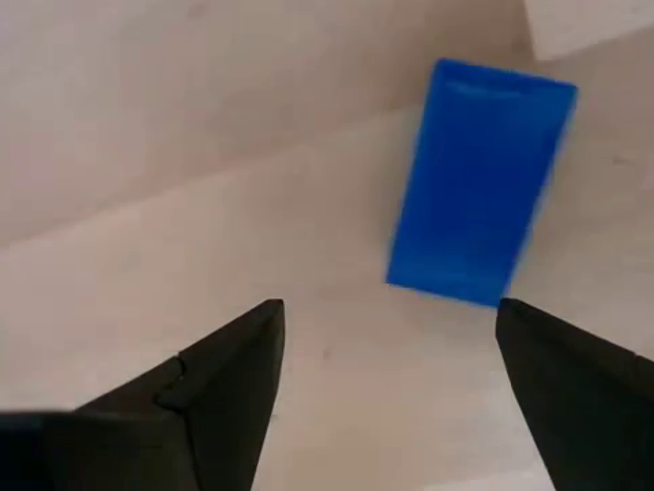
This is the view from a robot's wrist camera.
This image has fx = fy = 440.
Q1. The surface at (477,102) farther than the surface at (229,467) by in centimeters? Reply in plain English.
A1. The extra depth of the surface at (477,102) over the surface at (229,467) is 2.9 cm.

Q2. How far does the surface at (638,67) lie from the point of view of this shot in centimeters? Reply in plain English.
A2. Relative to the camera, the surface at (638,67) sits at a depth of 10.7 cm.

Q3. From the camera, how far is the surface at (0,191) in centimeters? Reply in plain English.
A3. The distance between the lens and the surface at (0,191) is 15.5 cm.

Q4. The surface at (288,448) is further than the surface at (612,79) by how much in centimeters? Reply in plain English.
A4. The additional distance from the camera to the surface at (288,448), beyond the surface at (612,79), is 6.9 cm.

Q5. I need to know if the surface at (382,157) is closer than 6 cm to the camera.
A5. no

Q6. Length of the straight line joining the surface at (638,67) and the surface at (229,467) in centimeters? Reply in plain English.
A6. The surface at (638,67) and the surface at (229,467) sit about 13.1 cm from each other.

Q7. how far away is the surface at (612,79) from the surface at (288,448)
Report lengths in centimeters. Reply in plain English.
A7. The straight-line distance between the surface at (288,448) and the surface at (612,79) is 16.8 cm.

Q8. The surface at (382,157) and the surface at (477,102): distance in centimeters? Reply in plain English.
A8. The segment joining the surface at (382,157) and the surface at (477,102) has a length of 3.3 cm.

